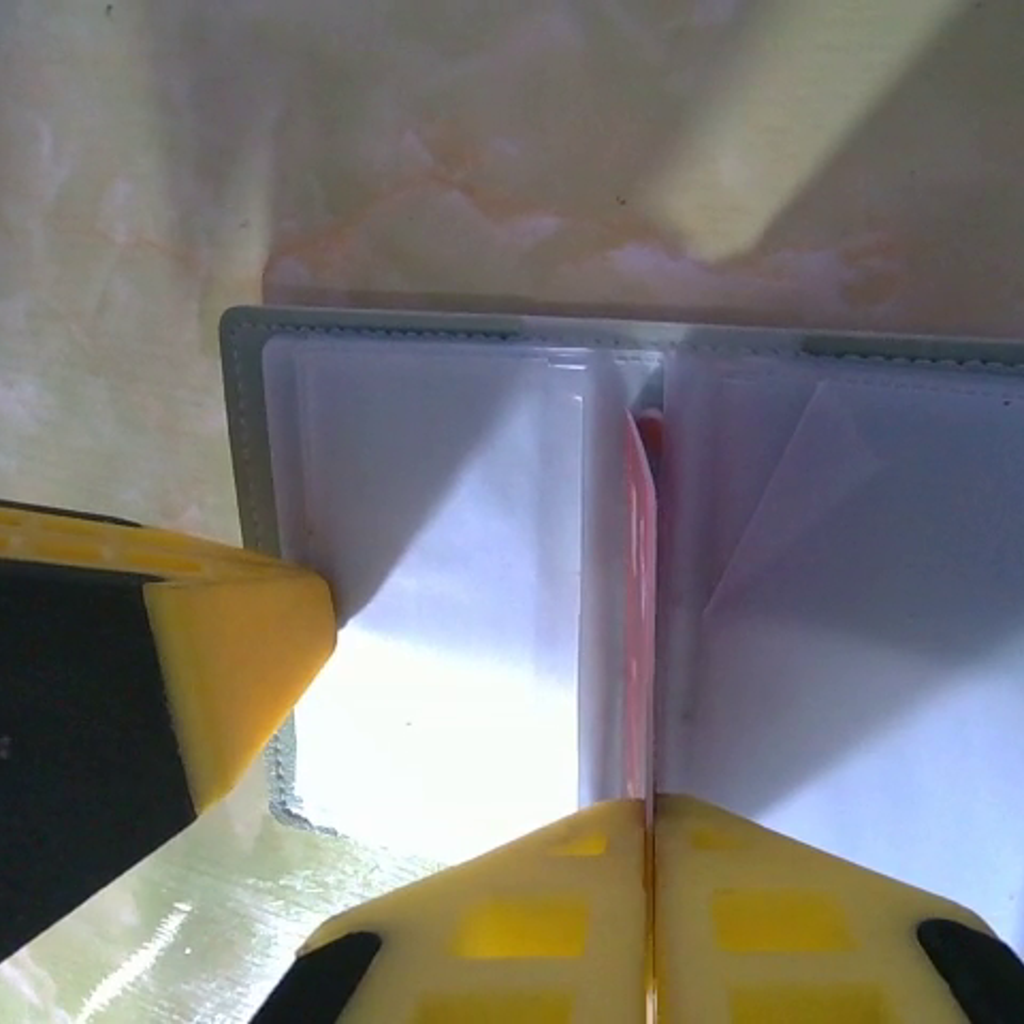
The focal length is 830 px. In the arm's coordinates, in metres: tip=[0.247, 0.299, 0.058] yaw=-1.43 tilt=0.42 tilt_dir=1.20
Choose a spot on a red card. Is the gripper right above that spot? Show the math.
Red card: at (641, 619)
Where the gripper would land: (739, 691)
Gap right in the picture: about -0.013 m
Gap up in the picture: about 0.013 m
Picture right, in the arm's axes = (cos(yaw), sin(yaw)) = (cos(-1.43), sin(-1.43)) = (0.140, -0.990)
Picture up, in the arm's axes = (-sin(yaw), cos(yaw)) = (0.990, 0.140)
Move = gap right * picture right + gap up * picture up = -0.013 * (0.140, -0.990) + 0.013 * (0.990, 0.140) = (0.011, 0.015) m
Target = tip + move = (0.247, 0.299) + (0.011, 0.015) = (0.258, 0.314) m
Distance to move = sqrt(0.011^2 + 0.015^2) = 0.019 m
Lined up (within 0.02 m)? 0.019 < 0.02, so yes
